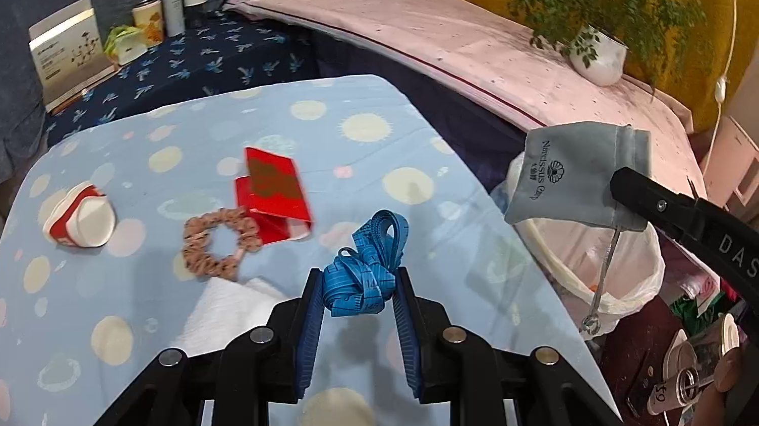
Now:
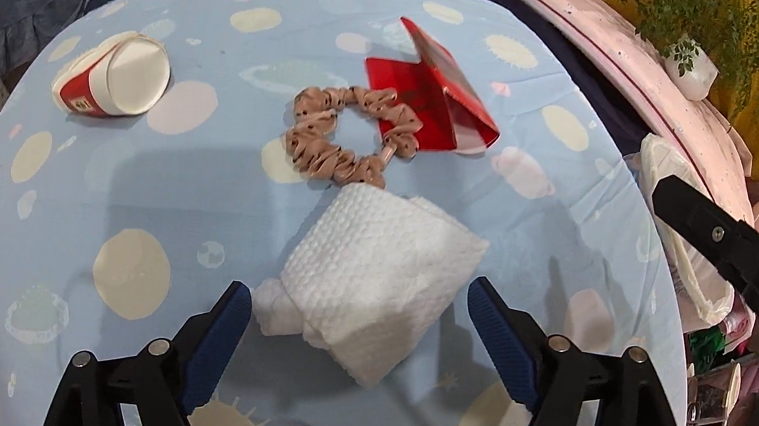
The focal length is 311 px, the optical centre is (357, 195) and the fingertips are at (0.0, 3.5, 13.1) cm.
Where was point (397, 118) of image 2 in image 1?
[244, 227]
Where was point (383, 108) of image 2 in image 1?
[237, 221]
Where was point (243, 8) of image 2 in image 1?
[157, 149]
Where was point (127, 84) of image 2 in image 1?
[90, 229]
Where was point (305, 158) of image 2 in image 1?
[191, 265]
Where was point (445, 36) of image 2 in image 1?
[303, 136]
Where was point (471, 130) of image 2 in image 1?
[300, 221]
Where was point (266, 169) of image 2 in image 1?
[175, 273]
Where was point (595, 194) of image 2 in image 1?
[434, 237]
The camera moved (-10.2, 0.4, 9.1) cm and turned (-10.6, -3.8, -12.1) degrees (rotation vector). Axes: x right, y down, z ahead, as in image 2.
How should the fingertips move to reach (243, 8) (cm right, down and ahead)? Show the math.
Same point in image 1: (157, 149)
Lens distortion: too large to triangulate
Depth ≈ 24.0 cm
Right of the camera ≈ -10.7 cm
Down from the camera ≈ -17.6 cm
From the fingertips = (right, down, depth) − fingertips = (-10.7, -17.6, 24.0) − (0.0, 3.5, 13.1) = (-10.7, -21.1, 10.9) cm
Between the fingers? no
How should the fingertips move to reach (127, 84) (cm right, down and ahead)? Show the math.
Same point in image 1: (90, 229)
Lens distortion: too large to triangulate
Depth ≈ 14.1 cm
Right of the camera ≈ -13.9 cm
Down from the camera ≈ -6.7 cm
From the fingertips = (right, down, depth) − fingertips = (-13.9, -6.7, 14.1) − (0.0, 3.5, 13.1) = (-13.9, -10.2, 1.0) cm
Between the fingers? no
